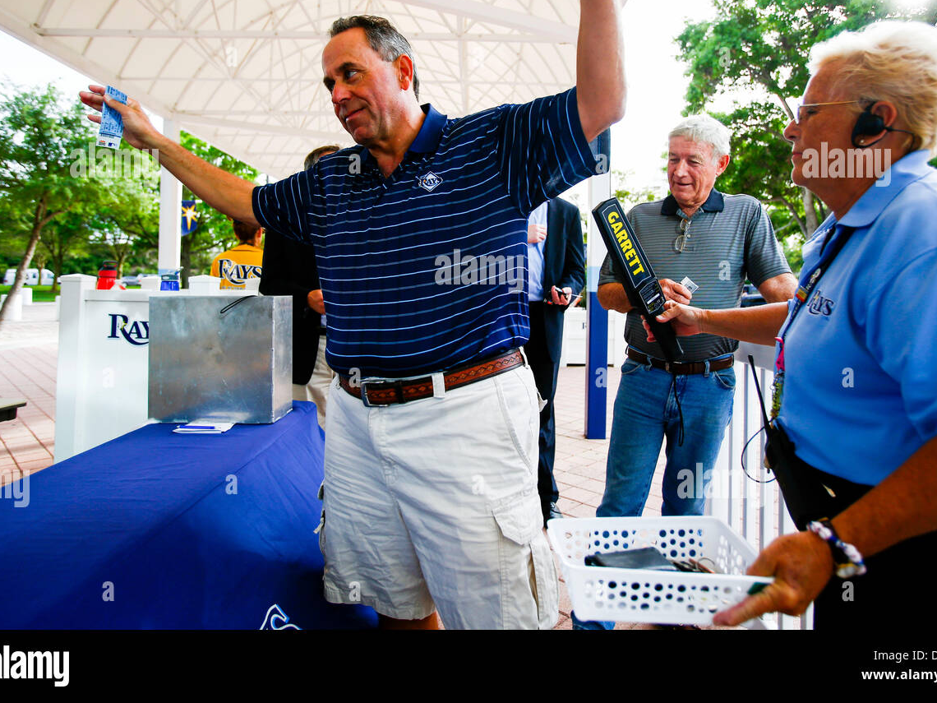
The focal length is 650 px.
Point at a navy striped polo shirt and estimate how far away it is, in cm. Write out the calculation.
Position in the image: (432, 236)
Endpoints: (330, 312), (576, 120)
Span in the image = √((576 − 330)² + (312 − 120)²) = 312 px
Real span ≈ 58.6 cm
Depth = focal length × real span ÷ span in the image = 650 × 58.6 ÷ 312 = 122.1 cm
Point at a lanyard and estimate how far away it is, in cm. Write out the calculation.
Position in the image: (800, 300)
Endpoints: (772, 418), (836, 225)
Span in the image = √((836 − 772)² + (418 − 225)²) = 203 px
Real span ≈ 32.1 cm
Depth = focal length × real span ÷ span in the image = 650 × 32.1 ÷ 203 = 102.8 cm
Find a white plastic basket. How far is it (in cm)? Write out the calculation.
Position in the image: (653, 583)
Endpoints: (560, 561), (770, 579)
Span in the image = √((770 − 560)² + (579 − 561)²) = 211 px
Real span ≈ 27.1 cm
Depth = focal length × real span ÷ span in the image = 650 × 27.1 ÷ 211 = 83.5 cm
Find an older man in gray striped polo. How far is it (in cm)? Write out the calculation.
Position in the image: (707, 368)
Endpoints: (639, 513), (720, 124)
Span in the image = √((720 − 639)² + (513 − 124)²) = 397 px
Real span ≈ 112.3 cm
Depth = focal length × real span ÷ span in the image = 650 × 112.3 ÷ 397 = 183.9 cm
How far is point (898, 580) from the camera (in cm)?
89.6
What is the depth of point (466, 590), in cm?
115.3
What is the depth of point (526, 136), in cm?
113.6
